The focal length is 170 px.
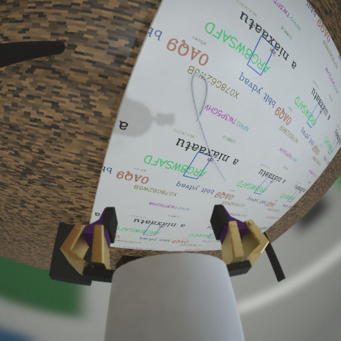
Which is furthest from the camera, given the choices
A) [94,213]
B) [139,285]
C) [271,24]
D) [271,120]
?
[94,213]

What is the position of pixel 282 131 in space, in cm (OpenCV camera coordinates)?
(33.3, -11.2, 43.0)

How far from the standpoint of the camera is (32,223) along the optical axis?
1691 mm

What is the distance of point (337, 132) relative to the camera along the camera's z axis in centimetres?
49.7

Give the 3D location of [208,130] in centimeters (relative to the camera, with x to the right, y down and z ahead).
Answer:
(8.9, -9.0, 38.5)

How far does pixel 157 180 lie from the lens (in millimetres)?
454

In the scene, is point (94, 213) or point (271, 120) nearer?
point (271, 120)

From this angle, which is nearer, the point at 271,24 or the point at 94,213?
the point at 271,24

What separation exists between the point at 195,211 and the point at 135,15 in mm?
1090

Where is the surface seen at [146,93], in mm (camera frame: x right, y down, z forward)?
(-43, -146, 302)

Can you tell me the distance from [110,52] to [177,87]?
840mm

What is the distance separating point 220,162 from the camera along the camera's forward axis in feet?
1.500

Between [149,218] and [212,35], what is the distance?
0.539m

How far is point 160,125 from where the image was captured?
0.353 metres

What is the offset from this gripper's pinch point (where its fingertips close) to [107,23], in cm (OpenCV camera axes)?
(-33.1, -90.1, 56.2)

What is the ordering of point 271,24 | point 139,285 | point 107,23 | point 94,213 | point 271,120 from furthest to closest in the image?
point 107,23, point 94,213, point 271,120, point 271,24, point 139,285

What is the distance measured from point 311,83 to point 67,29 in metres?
1.207

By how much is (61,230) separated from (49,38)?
1.966 m

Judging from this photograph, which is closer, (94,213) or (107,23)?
(94,213)

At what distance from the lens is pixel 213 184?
511 millimetres

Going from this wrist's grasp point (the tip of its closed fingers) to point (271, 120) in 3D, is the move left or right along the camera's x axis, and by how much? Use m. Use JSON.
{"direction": "right", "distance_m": 0.281}

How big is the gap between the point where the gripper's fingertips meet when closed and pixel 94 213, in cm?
44.5

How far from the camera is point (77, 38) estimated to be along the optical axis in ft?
2.302

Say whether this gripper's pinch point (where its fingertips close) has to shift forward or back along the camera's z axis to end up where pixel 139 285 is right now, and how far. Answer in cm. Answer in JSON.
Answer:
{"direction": "back", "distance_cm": 7.7}

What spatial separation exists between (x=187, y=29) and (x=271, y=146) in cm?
39.1

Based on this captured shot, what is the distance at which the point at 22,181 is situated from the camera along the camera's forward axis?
125.2cm

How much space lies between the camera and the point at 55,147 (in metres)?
1.135
